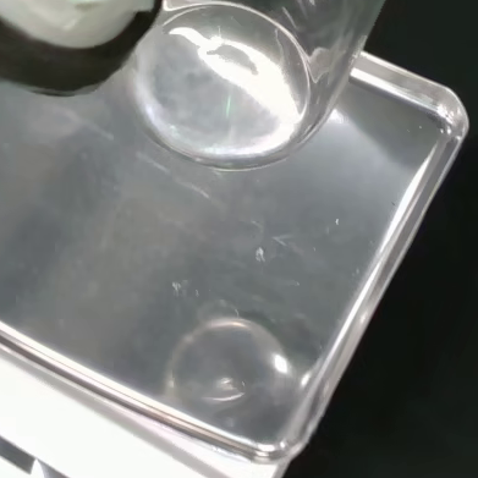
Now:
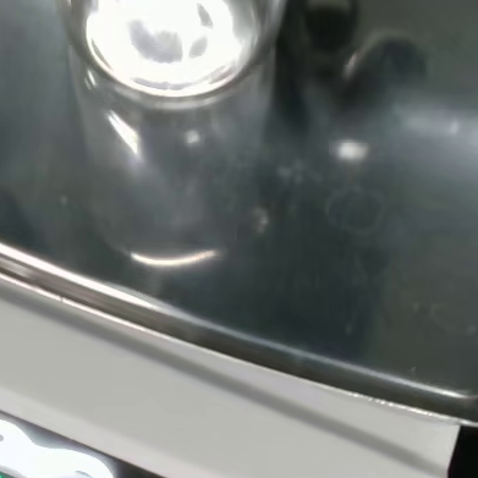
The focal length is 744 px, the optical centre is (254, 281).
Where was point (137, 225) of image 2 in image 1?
[77, 312]
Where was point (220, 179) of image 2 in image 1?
[136, 288]
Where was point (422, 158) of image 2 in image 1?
[272, 288]
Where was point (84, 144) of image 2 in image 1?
[55, 258]
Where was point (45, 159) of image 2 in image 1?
[29, 265]
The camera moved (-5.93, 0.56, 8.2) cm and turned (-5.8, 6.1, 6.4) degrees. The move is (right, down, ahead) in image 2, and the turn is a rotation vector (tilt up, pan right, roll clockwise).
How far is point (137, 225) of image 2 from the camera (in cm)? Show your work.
Match in image 1: (77, 312)
Lens distortion: small
Corrected for the turn = (77, 312) rotated by (5.8, -6.1, -6.4) degrees = (-8, 261)
Parallax in x = -8 - 137 = -145 px
Pixels from centre = -8 - 254 = -262 px
Depth = (focal length * move right - pixels from centre * move ahead) / parallax = (744 * (-5.93) - (-262) * 8.2) / (-145) = (-4411.92 - (-2148.4)) / (-145) = -2263.52 / (-145) = 15.6 cm
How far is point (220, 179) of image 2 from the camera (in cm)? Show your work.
Match in image 1: (136, 288)
Lens distortion: small
Corrected for the turn = (136, 288) rotated by (5.8, -6.1, -6.4) degrees = (50, 230)
Parallax in x = 50 - 220 = -170 px
Pixels from centre = 50 - 254 = -204 px
Depth = (focal length * move right - pixels from centre * move ahead) / parallax = (744 * (-5.93) - (-204) * 8.2) / (-170) = (-4411.92 - (-1672.8)) / (-170) = -2739.12 / (-170) = 16.1 cm
